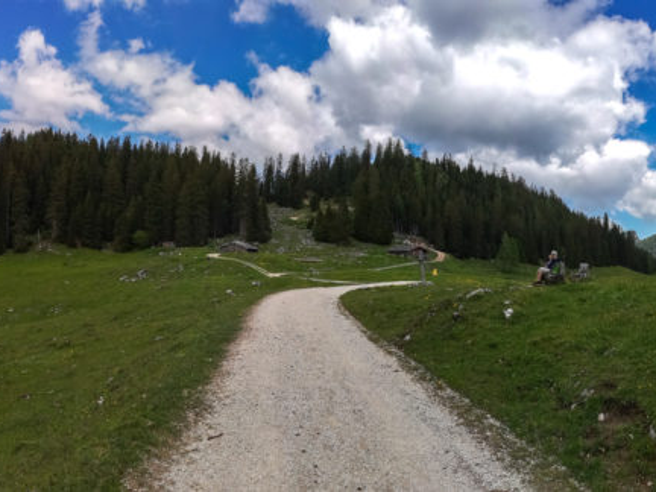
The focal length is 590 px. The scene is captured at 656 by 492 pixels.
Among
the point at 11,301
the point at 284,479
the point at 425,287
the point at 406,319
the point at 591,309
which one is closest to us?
the point at 284,479

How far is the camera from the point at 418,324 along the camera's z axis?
94.6 feet

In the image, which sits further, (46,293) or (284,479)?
(46,293)

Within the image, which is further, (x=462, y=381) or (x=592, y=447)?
(x=462, y=381)

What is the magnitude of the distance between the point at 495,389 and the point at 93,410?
12981 millimetres

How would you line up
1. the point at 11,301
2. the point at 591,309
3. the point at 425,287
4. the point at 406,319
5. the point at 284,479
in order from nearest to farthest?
1. the point at 284,479
2. the point at 591,309
3. the point at 406,319
4. the point at 425,287
5. the point at 11,301

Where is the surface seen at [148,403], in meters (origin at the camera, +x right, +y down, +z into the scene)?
(-5.68, 4.90, 17.56)

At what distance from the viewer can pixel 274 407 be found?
694 inches

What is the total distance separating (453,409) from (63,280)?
68249mm

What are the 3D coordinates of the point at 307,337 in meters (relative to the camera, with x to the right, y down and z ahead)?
(-1.19, 4.40, 28.08)

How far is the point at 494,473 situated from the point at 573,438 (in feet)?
8.90

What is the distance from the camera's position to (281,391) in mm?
19321

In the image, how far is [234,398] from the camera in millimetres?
18353

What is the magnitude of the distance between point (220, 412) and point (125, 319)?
86.3 ft

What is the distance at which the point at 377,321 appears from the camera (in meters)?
32.7

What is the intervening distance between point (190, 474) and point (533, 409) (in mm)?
9963

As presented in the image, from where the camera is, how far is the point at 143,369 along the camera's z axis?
2258cm

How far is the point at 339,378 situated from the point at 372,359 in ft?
11.7

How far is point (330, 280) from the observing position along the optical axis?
215 feet

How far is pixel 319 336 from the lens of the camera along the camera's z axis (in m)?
28.5

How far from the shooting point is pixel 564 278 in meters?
35.2

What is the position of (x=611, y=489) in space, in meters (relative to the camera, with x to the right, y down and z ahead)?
(5.65, 5.01, 12.98)

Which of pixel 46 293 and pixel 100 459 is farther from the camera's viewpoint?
pixel 46 293
